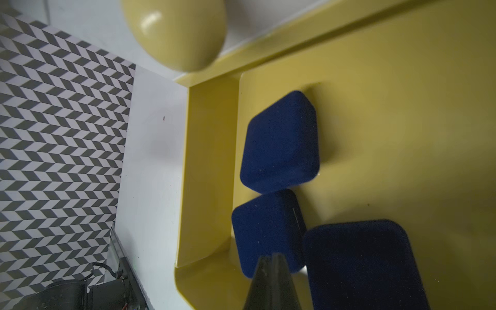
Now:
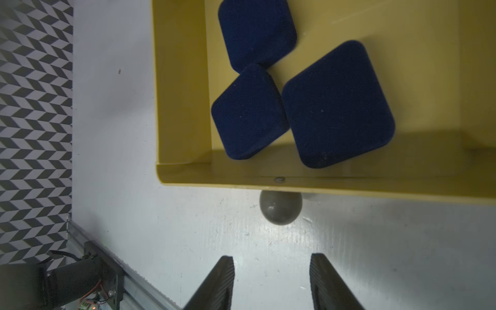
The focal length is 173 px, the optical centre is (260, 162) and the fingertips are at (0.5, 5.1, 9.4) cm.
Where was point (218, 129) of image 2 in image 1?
[236, 239]
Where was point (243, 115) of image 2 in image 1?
[261, 242]
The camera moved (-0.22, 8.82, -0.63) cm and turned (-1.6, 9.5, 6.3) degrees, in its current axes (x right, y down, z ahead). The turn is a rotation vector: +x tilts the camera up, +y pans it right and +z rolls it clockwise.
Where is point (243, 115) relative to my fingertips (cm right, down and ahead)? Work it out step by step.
Match in image 1: (261, 242)
Lens distortion: small
Corrected for the turn = (261, 242) rotated by (1.6, -9.5, -6.3) degrees = (241, 238)
Disparity in y = 238 - 115 = 123 px
Pixels from centre = 238 - 162 = 76 px
Depth = (focal length · move down - pixels from centre · move ahead) / disparity = (173 · 8.82 - 76 · (-0.63)) / 123 = (1525.86 - (-47.88)) / 123 = 1573.74 / 123 = 12.8 cm
Right of the camera ≈ -1.3 cm
Down from the camera ≈ -3.2 cm
Offset = (right, down, depth) - fingertips = (-1.3, -3.2, 12.8) - (0.5, 5.1, 9.4) = (-1.8, -8.3, 3.4) cm
Between the fingers? no
